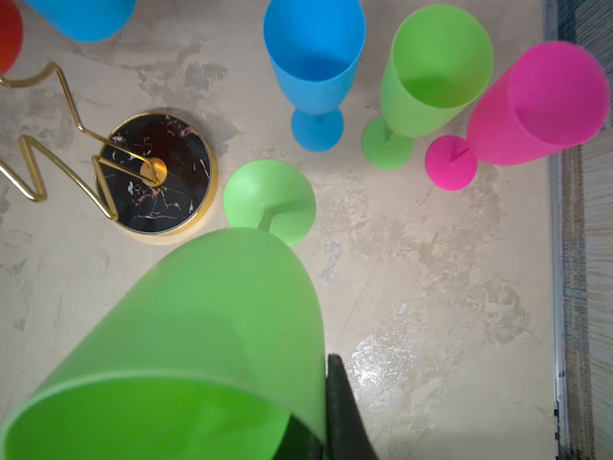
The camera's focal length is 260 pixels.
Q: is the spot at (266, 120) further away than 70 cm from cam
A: no
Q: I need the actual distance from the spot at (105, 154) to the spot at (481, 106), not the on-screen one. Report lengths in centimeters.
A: 45.2 cm
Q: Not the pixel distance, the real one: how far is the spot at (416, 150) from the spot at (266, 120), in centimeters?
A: 22.0 cm
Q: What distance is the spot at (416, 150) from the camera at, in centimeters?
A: 36.2 cm
